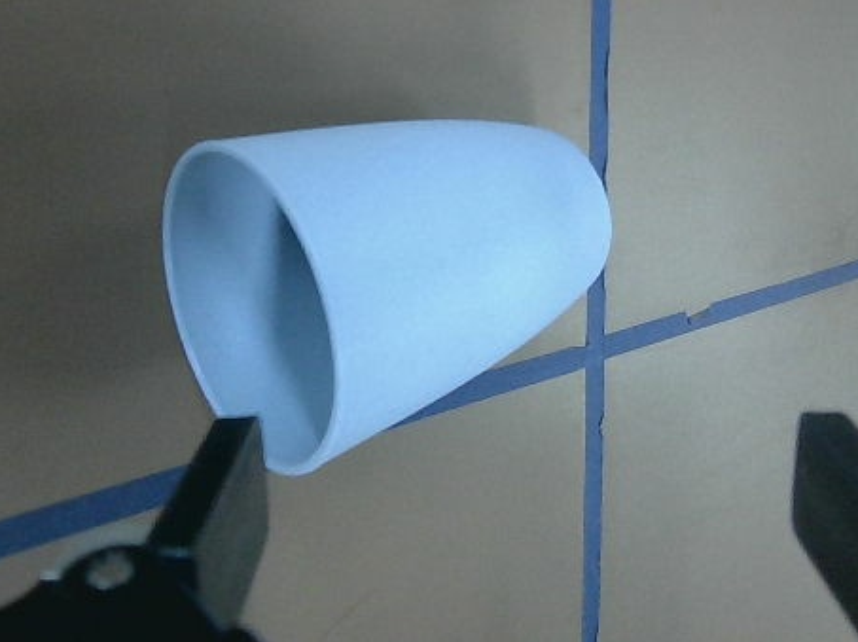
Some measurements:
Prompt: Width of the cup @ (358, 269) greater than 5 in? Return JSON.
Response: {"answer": false}

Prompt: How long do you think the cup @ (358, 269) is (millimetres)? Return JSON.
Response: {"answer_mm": 115}

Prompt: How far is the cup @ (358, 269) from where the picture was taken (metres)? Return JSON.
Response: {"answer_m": 0.182}

